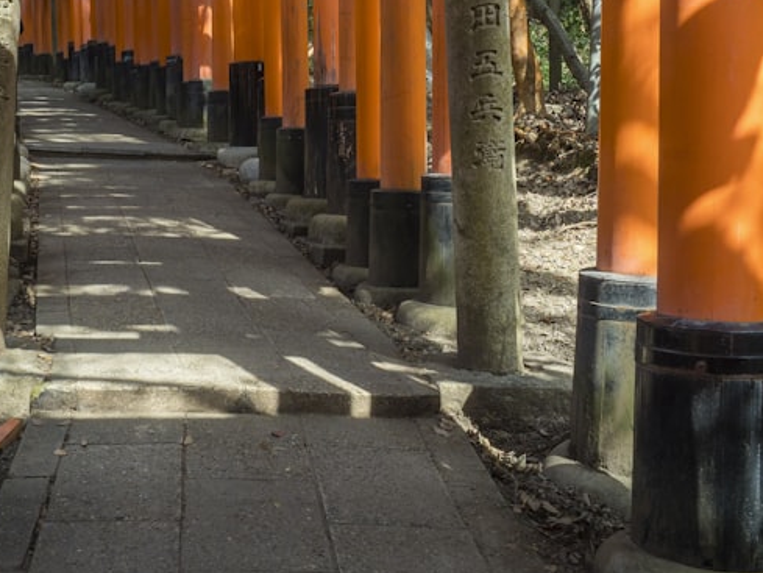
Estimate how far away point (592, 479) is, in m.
5.672
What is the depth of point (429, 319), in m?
8.828
